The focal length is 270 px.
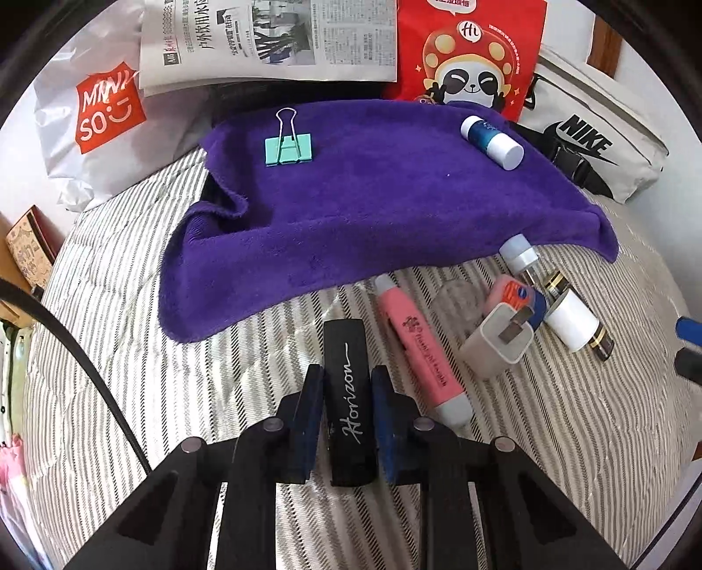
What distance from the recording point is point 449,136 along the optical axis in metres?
0.258

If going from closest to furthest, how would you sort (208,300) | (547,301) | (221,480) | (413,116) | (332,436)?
(221,480) → (332,436) → (208,300) → (547,301) → (413,116)

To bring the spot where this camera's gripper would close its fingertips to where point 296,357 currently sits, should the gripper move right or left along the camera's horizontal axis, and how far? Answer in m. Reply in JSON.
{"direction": "left", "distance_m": 0.024}

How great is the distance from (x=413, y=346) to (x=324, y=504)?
0.086m

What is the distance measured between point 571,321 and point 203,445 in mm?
190

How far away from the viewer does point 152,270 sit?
0.162 metres

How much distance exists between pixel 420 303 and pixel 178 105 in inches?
12.19

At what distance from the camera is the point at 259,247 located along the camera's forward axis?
12.6 cm

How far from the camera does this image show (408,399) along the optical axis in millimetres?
94

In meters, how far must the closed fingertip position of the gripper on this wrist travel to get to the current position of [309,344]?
0.024

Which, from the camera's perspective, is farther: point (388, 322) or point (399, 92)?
point (399, 92)

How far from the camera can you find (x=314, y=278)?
144mm

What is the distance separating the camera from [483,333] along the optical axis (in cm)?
11.1

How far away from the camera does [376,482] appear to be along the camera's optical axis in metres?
0.101

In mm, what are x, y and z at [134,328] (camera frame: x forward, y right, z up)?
(139, -140, -16)

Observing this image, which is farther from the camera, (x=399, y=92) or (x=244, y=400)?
(x=399, y=92)

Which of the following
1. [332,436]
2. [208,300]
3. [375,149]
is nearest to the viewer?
[332,436]

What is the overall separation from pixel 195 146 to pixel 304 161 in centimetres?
17.2

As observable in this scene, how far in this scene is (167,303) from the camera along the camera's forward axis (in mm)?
128

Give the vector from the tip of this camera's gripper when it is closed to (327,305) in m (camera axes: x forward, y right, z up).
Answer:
(0.017, -0.009, 0.034)

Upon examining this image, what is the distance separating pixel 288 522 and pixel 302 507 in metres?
0.011

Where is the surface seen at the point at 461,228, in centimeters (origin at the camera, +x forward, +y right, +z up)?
(14.0, 6.7, 4.4)

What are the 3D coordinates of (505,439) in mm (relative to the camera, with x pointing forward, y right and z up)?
(65, 50, -42)

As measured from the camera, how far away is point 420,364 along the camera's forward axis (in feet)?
0.400

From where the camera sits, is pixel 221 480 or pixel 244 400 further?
pixel 244 400

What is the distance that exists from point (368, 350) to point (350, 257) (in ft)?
0.161

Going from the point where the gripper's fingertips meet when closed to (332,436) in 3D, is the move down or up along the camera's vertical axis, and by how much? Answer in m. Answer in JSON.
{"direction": "down", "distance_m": 0.021}
